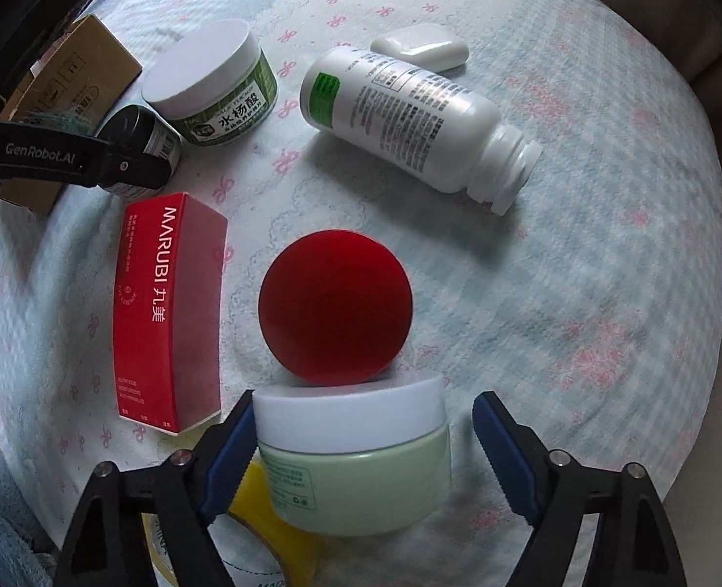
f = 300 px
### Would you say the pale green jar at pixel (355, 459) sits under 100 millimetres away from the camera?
Yes

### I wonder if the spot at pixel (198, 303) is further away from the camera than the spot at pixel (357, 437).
Yes

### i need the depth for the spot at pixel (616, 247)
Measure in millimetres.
Around 131 millimetres.

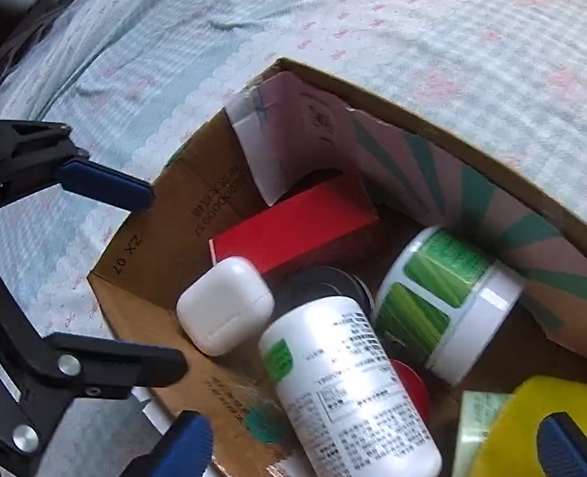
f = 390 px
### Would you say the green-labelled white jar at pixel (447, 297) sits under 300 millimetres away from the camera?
Yes

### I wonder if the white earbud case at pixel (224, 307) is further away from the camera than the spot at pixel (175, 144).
No

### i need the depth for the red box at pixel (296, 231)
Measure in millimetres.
Around 224 millimetres.

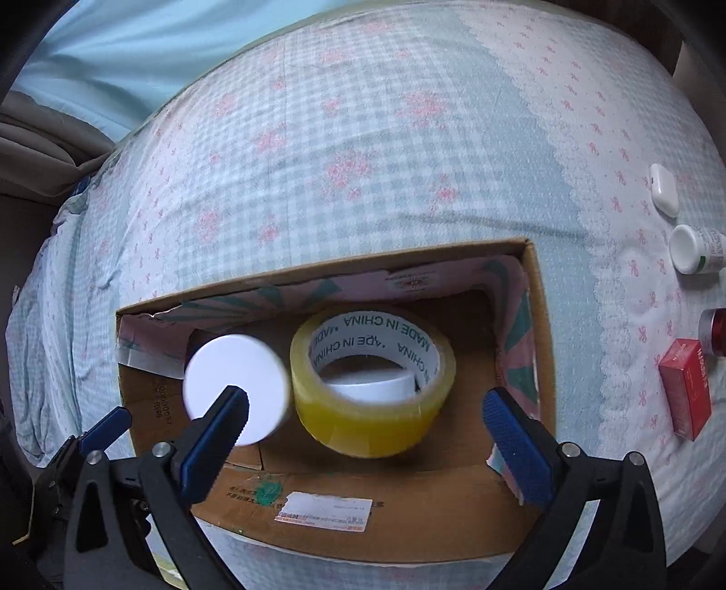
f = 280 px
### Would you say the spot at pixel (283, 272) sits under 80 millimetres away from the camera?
No

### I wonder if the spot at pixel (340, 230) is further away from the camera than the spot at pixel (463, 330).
Yes

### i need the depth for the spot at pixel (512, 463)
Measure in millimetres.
Around 81 millimetres.

